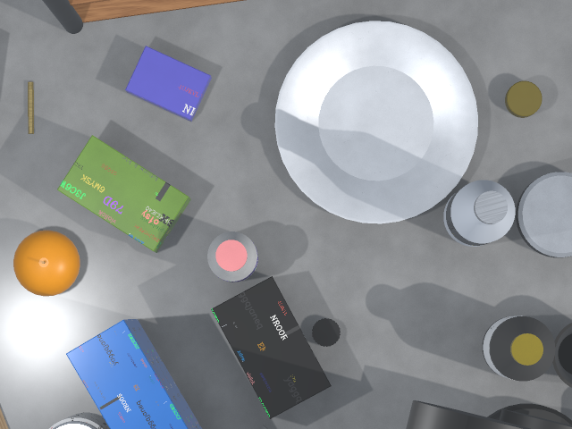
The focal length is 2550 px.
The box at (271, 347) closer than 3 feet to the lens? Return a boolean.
False
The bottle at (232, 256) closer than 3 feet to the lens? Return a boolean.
False
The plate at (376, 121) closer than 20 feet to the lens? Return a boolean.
True
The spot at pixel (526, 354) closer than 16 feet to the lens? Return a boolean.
True
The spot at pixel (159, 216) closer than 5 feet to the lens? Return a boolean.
False
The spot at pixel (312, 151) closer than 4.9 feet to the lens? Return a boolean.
False
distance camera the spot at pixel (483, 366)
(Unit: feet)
8.4 feet.
